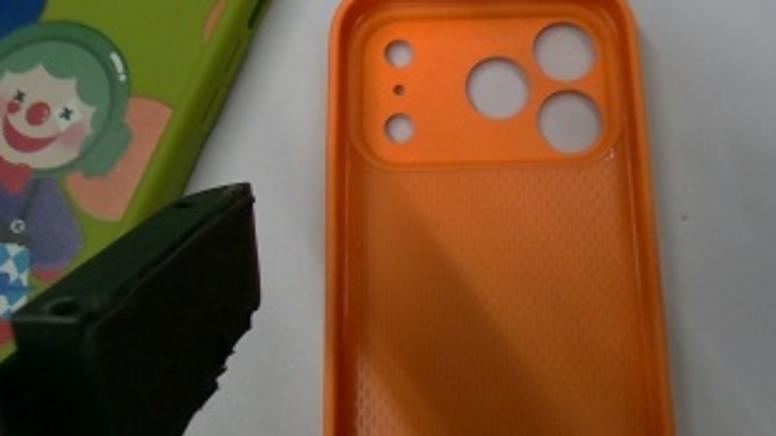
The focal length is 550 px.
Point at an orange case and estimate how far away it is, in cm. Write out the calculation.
Position in the image: (496, 274)
Endpoints: (329, 218), (654, 218)
Span in the image = 654 − 329 = 325 px
True span ≈ 7.6 cm
Distance = focal length × true span ÷ span in the image = 550 × 7.6 ÷ 325 = 12.9 cm
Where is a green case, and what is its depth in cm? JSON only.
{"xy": [76, 96], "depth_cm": 13.1}
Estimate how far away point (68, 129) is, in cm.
12.9
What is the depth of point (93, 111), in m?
0.13
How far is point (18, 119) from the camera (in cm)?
13.0
